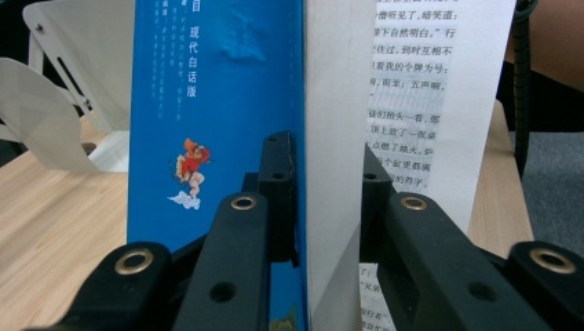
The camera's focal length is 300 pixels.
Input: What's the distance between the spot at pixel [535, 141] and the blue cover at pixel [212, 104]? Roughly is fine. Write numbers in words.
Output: One hundred sixty-three centimetres
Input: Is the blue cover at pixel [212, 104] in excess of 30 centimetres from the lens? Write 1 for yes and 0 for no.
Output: 0
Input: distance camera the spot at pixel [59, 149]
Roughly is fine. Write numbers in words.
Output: Thirty-two centimetres
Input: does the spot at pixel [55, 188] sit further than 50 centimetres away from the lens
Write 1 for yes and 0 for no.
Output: 0
